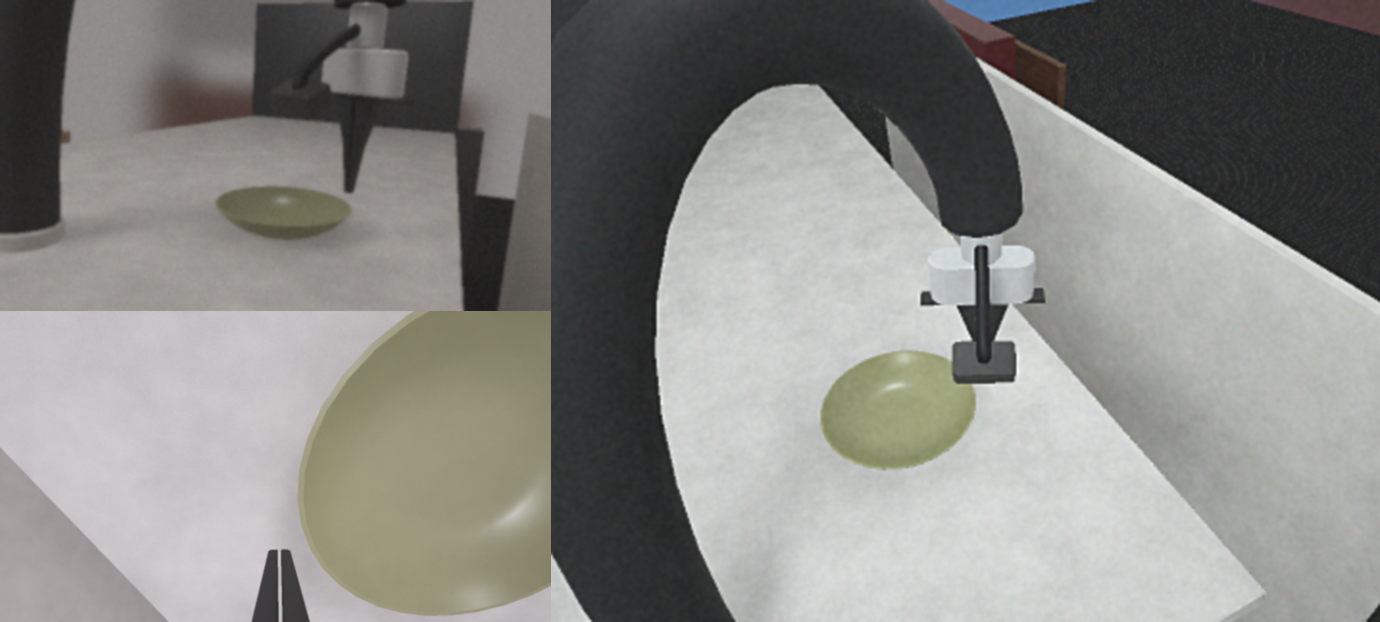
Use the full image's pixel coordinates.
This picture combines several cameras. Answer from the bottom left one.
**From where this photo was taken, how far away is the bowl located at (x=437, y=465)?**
191 mm.

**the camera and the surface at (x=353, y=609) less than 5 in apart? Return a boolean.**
false

